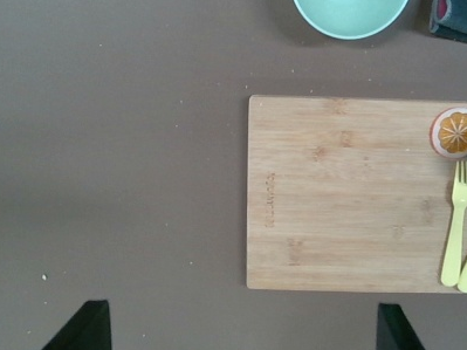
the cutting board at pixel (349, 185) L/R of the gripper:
right
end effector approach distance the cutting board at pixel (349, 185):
362 mm
